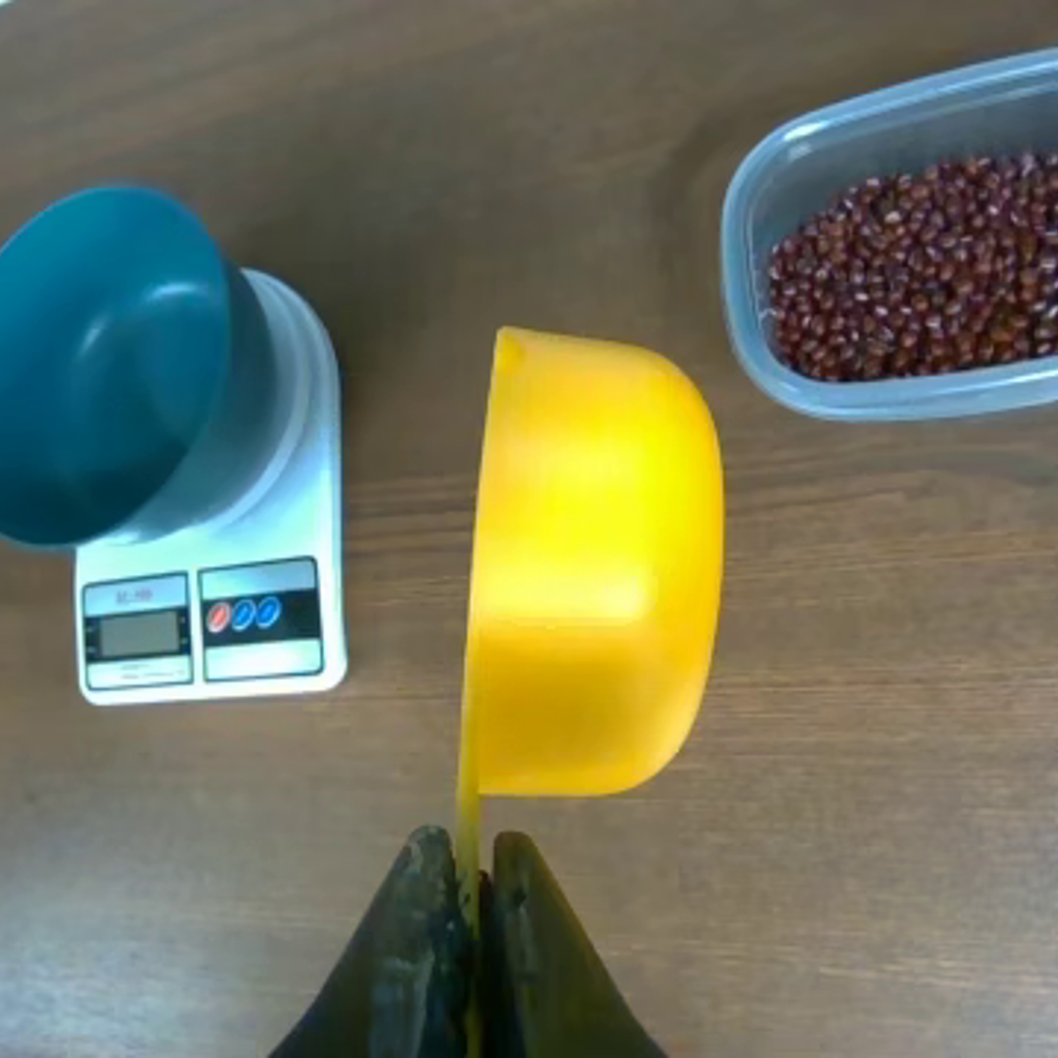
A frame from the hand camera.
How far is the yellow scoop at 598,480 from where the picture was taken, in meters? 0.101
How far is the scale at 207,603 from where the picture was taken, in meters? 0.470
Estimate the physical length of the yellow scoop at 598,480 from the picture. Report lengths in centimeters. 5.1
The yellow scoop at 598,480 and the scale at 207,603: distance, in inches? 15.7
